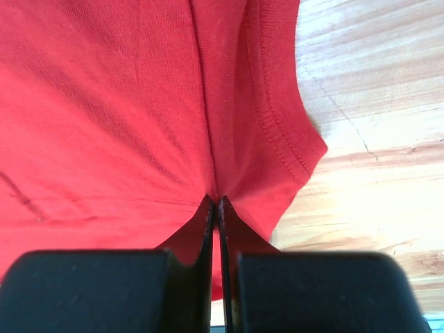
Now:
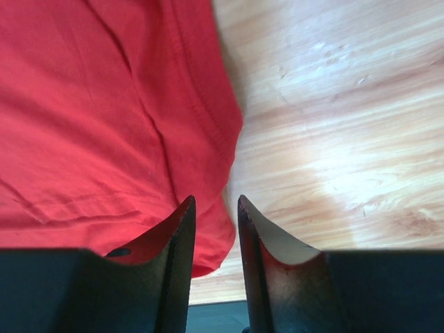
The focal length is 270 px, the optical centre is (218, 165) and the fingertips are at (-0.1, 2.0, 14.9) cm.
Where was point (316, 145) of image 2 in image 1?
[376, 189]
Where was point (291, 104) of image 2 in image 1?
[370, 151]
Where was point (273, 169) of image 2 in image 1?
[328, 207]
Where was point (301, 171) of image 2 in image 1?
[353, 210]
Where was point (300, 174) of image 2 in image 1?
[351, 213]
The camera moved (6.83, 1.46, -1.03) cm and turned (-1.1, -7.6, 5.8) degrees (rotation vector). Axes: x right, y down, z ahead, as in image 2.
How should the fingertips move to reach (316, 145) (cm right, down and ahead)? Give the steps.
In image 1: (376, 189)
Lens distortion: small
Corrected for the turn = (376, 189) rotated by (1.1, 7.6, -5.8) degrees = (430, 166)
Parallax in x = 430 - 316 = 114 px
Pixels from centre = 430 - 218 = 212 px
Depth = (focal length * move right - pixels from centre * move ahead) / parallax = (270 * 6.83 - 212 * (-1.03)) / 114 = (1844.1 - (-218.36)) / 114 = 2062.46 / 114 = 18.1 cm
Right of the camera = (x - centre x) * depth / focal length = (316 - 218) * 18.1 / 270 = 6.6 cm
Down from the camera = (y - centre y) * depth / focal length = (145 - 165) * 18.1 / 270 = -1.3 cm
Offset = (right, down, depth) - fingertips = (6.6, -1.3, 18.1) - (-0.1, 2.0, 14.9) = (6.7, -3.3, 3.2) cm
Is that point where the fingertips would close? no
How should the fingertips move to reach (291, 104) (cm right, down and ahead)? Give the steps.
In image 1: (370, 151)
Lens distortion: small
Corrected for the turn = (370, 151) rotated by (1.1, 7.6, -5.8) degrees = (419, 126)
Parallax in x = 419 - 291 = 128 px
Pixels from centre = 419 - 218 = 201 px
Depth = (focal length * move right - pixels from centre * move ahead) / parallax = (270 * 6.83 - 201 * (-1.03)) / 128 = (1844.1 - (-207.03)) / 128 = 2051.13 / 128 = 16.0 cm
Right of the camera = (x - centre x) * depth / focal length = (291 - 218) * 16.0 / 270 = 4.3 cm
Down from the camera = (y - centre y) * depth / focal length = (104 - 165) * 16.0 / 270 = -3.6 cm
Offset = (right, down, depth) - fingertips = (4.3, -3.6, 16.0) - (-0.1, 2.0, 14.9) = (4.4, -5.6, 1.1) cm
Is that point where the fingertips would close? no
